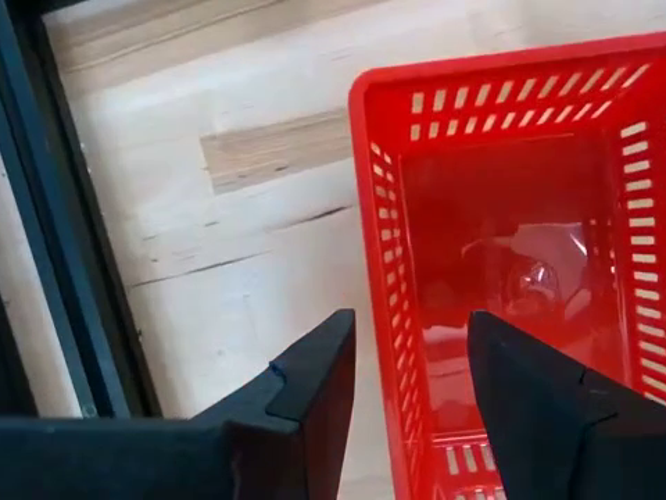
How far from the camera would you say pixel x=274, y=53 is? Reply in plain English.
It's 8 in away.
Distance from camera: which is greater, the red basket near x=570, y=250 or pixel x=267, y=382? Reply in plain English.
The red basket near x=570, y=250 is farther.
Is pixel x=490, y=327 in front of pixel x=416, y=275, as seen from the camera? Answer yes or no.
Yes
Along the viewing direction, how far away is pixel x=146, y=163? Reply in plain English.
Maybe 8 in.
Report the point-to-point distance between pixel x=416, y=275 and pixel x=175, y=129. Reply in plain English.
Approximately 5 in.
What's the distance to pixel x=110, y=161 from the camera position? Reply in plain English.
It's about 8 in away.
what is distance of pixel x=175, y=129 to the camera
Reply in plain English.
About 8 in from the camera.
